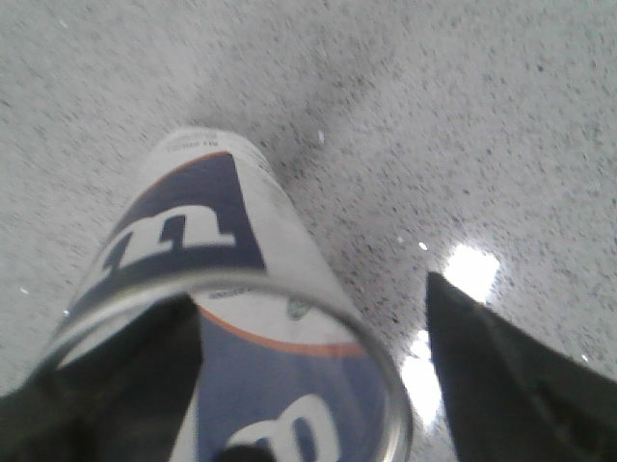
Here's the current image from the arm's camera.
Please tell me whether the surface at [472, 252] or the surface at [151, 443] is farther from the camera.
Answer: surface at [472, 252]
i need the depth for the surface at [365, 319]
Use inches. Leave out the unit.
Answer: 10.8
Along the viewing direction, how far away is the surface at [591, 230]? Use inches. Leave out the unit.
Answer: 10.4
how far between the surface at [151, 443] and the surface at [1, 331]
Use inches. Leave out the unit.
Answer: 10.6
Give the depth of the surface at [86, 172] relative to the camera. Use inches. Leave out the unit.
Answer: 12.1
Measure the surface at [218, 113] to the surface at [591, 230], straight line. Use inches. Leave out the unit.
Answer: 9.0
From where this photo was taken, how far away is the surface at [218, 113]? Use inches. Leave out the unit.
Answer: 11.8
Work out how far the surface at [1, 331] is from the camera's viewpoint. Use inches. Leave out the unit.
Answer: 11.9
